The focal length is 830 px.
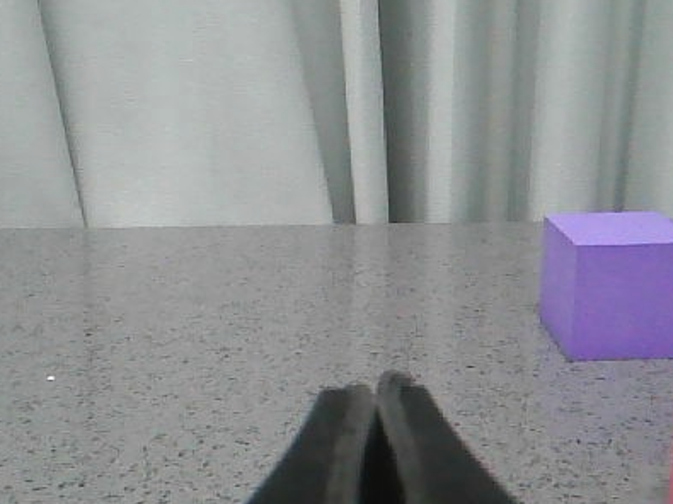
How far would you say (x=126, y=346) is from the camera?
0.444m

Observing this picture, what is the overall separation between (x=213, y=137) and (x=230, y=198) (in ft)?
0.165

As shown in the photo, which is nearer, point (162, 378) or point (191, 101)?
point (162, 378)

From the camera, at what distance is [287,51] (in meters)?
0.632

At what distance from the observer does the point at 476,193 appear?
2.260ft

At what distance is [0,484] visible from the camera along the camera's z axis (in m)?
0.320

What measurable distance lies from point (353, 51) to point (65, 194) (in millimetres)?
254

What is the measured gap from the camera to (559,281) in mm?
423

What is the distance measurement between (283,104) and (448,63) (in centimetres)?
13.0

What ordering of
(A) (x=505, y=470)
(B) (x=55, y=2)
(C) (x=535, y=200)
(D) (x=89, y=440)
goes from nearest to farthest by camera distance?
1. (A) (x=505, y=470)
2. (D) (x=89, y=440)
3. (B) (x=55, y=2)
4. (C) (x=535, y=200)

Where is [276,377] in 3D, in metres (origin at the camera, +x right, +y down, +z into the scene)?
(-0.028, 0.060, 0.401)

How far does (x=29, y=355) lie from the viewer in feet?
1.429

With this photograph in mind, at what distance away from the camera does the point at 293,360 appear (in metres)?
0.418

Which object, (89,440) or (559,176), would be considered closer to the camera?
(89,440)

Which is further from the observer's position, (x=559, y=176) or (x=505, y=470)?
(x=559, y=176)

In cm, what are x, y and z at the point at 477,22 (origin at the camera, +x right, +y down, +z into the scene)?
(10.9, -17.6, 63.9)

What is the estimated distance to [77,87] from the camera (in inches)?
25.62

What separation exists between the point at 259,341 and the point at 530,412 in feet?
0.501

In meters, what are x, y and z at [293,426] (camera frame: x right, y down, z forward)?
(-0.018, 0.074, 0.354)

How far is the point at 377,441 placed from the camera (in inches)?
4.29

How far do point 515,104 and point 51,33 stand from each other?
1.188ft

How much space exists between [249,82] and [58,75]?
14.5 cm

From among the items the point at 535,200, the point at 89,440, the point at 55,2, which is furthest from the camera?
the point at 535,200
